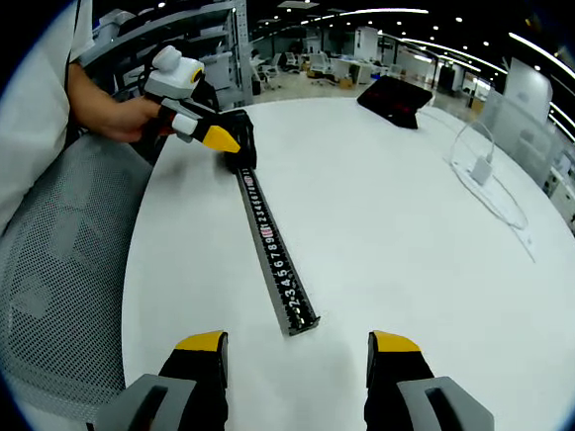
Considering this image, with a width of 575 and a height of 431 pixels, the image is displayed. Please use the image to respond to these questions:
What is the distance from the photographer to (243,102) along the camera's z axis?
101.9 cm

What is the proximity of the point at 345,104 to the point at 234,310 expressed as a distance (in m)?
0.618

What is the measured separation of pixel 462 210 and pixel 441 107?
4.765 m

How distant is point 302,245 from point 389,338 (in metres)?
0.138

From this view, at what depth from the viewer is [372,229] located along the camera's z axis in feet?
0.728

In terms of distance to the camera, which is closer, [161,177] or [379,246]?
[379,246]

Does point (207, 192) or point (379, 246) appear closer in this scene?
point (379, 246)

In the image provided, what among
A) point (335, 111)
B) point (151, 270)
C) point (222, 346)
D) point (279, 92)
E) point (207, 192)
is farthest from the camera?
point (279, 92)

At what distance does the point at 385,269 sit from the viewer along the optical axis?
0.614 feet

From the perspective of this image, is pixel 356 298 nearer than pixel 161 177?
Yes

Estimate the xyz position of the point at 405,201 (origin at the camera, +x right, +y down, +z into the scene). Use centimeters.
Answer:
(16.0, -2.2, 25.4)

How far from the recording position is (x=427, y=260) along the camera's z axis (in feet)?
0.621

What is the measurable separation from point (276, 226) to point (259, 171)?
0.124 meters

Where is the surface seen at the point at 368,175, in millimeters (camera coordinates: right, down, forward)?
(121, -61, 294)

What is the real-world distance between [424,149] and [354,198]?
0.260 m

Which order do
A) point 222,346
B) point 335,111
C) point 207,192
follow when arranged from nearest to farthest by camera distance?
point 222,346, point 207,192, point 335,111

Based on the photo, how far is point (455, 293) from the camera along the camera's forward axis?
15.8cm

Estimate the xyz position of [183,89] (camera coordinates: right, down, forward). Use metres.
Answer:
(-0.145, -0.177, 0.226)

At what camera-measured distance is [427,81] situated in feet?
11.994

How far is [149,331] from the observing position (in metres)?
0.146

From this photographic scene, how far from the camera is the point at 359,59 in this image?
3.797 m

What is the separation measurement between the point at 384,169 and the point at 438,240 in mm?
147

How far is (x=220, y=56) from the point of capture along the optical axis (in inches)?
35.43
